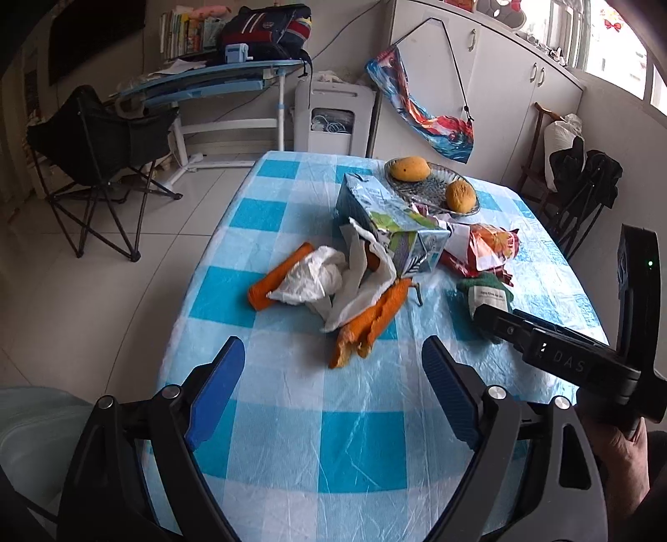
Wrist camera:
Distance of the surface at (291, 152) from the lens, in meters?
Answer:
Close to 0.382 m.
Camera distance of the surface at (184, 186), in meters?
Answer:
1.100 m from the camera.
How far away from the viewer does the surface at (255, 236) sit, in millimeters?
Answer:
The depth is 247 mm.
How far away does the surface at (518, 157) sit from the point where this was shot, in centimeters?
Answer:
It's about 104.4 cm away.
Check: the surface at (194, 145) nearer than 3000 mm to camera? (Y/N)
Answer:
Y
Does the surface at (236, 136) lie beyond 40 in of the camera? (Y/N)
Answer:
Y
